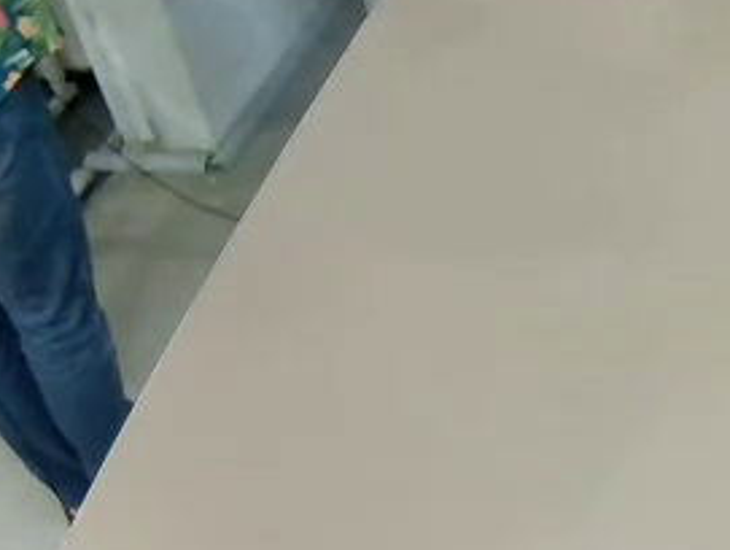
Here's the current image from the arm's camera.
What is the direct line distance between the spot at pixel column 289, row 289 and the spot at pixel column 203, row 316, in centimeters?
6.6
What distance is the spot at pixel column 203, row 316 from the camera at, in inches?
27.7
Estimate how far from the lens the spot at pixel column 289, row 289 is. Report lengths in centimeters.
70.6
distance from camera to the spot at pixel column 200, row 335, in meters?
0.692
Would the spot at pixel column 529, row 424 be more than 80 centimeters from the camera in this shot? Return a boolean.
false
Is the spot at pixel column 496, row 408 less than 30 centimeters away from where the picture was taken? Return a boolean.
false
